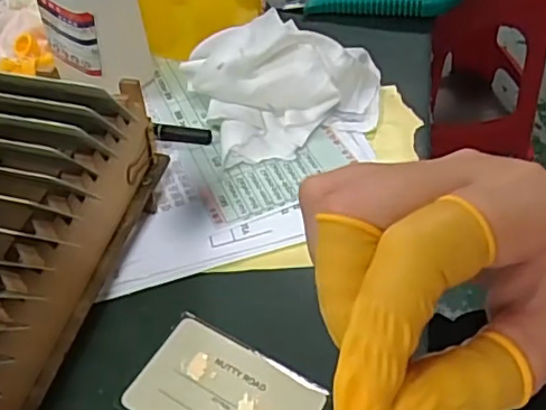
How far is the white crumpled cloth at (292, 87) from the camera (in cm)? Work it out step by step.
Edges: (207, 120), (365, 49)
Actual size ≈ 11.5 cm
Apparent size = √((365 − 207)² + (120 − 49)²) = 173 px
Focal length ≈ 630 px
Distance from the camera = focal length × actual size / apparent size = 630 × 11.5 / 173 = 41.9 cm
